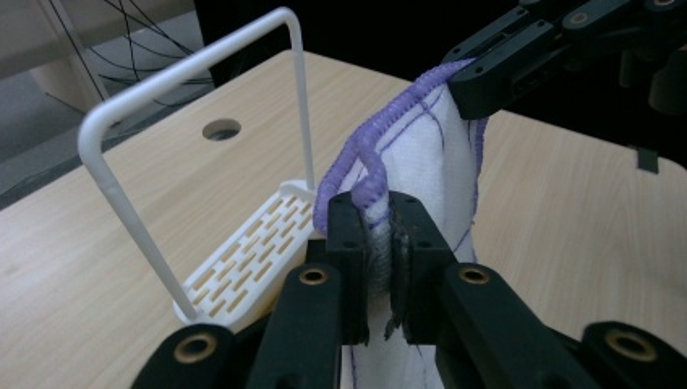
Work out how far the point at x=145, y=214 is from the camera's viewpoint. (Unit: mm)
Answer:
roughly 353 mm
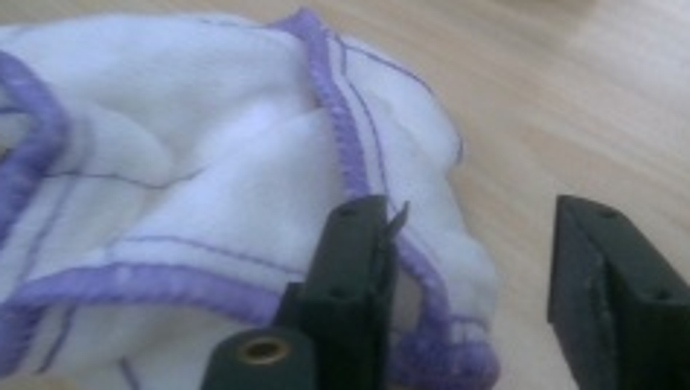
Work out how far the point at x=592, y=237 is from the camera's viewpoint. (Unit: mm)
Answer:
roughly 85 mm
